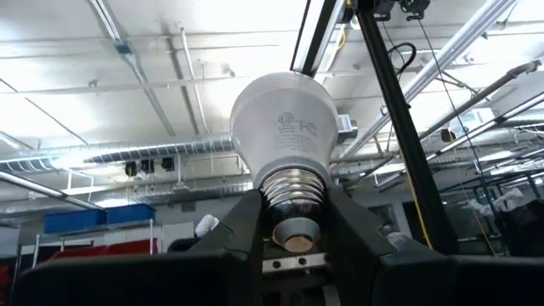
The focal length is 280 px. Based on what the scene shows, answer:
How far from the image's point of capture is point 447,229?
0.551 metres

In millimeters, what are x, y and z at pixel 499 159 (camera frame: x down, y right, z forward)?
(75, 4265, 5143)

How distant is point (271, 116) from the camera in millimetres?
128

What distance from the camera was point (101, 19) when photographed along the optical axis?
2303 mm

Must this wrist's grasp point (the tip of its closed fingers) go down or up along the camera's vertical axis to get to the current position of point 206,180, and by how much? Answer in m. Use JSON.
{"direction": "down", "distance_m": 0.425}

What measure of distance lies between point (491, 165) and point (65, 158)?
7000 mm

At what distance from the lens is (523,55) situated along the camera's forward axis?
336.5 centimetres

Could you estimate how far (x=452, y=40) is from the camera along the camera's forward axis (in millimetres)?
2577

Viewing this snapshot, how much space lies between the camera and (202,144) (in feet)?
12.137

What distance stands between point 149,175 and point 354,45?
140.03 inches

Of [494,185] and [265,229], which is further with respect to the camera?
[494,185]

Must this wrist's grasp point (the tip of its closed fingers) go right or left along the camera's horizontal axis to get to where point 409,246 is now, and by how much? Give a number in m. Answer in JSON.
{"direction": "right", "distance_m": 0.021}

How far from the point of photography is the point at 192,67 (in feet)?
9.361

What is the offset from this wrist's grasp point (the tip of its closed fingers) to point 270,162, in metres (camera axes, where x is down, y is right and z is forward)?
(-0.016, -0.011, 0.004)

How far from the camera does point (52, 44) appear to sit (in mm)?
2426

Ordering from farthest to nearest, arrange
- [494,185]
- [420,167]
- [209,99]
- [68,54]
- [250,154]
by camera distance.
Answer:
[494,185]
[209,99]
[68,54]
[420,167]
[250,154]

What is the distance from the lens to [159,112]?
3366 millimetres

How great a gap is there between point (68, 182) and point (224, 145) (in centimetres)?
237.3

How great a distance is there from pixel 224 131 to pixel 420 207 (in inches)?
137.27

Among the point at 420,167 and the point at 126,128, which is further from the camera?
the point at 126,128

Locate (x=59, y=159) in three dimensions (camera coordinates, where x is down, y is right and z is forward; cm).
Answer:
(5.0, -269.3, 341.0)

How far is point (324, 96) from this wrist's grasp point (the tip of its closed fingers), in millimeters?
59

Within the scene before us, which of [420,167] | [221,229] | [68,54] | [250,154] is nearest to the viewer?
[221,229]

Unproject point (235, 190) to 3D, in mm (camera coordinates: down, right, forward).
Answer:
(647, -711, 5036)

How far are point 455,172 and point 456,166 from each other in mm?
129

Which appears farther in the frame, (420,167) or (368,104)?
(368,104)

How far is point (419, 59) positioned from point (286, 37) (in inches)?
65.64
